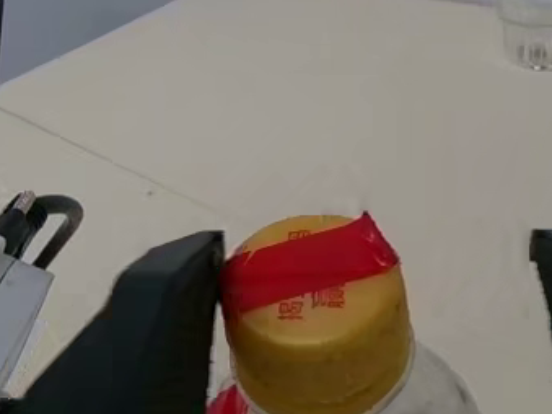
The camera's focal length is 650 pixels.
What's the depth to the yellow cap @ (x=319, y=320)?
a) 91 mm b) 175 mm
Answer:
a) 91 mm
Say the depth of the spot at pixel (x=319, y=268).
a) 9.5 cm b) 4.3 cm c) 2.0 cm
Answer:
a) 9.5 cm
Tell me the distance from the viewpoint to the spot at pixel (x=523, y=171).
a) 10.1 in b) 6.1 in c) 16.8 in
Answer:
c) 16.8 in
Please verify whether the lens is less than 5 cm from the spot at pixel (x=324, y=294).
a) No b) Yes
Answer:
a) No
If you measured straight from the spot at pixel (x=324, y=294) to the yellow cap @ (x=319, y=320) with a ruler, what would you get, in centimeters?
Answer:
0.4 cm
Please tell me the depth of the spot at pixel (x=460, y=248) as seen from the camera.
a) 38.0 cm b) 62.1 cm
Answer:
a) 38.0 cm
